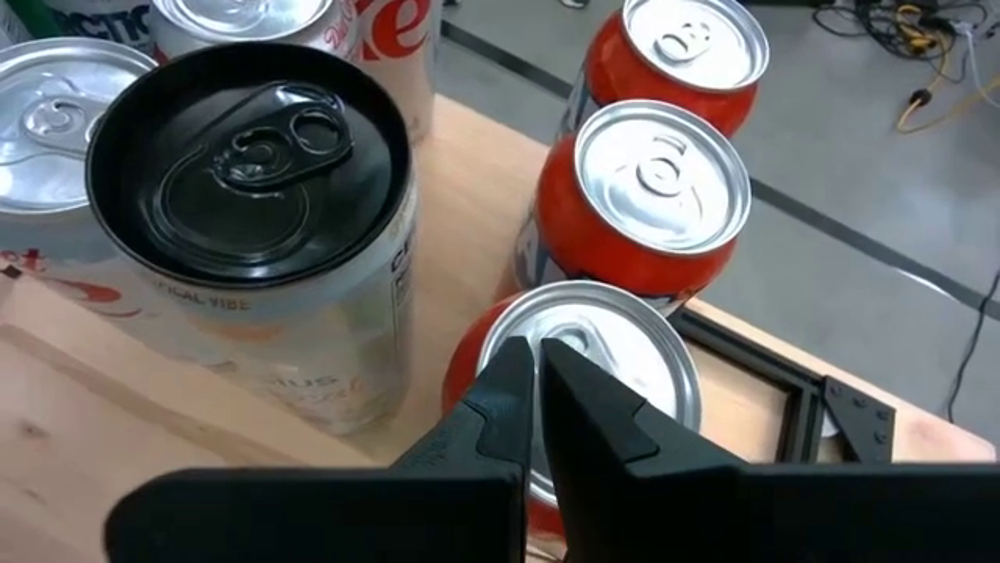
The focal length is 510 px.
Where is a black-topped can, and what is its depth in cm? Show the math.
Location: (252, 188)
Endpoints: (188, 317), (400, 116)
Size in pixels = sqrt((400 - 188)^2 + (317 - 116)^2) = 292 px
Physical size ≈ 5.2 cm
Distance from the camera = focal length * physical size / size in pixels = 510 * 5.2 / 292 = 9.1 cm
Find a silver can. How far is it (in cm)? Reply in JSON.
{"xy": [64, 75], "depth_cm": 12.9}
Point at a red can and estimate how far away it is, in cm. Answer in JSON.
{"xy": [641, 210], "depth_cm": 14.2}
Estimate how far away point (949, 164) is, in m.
1.796
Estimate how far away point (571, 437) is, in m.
0.079
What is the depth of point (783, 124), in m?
1.764
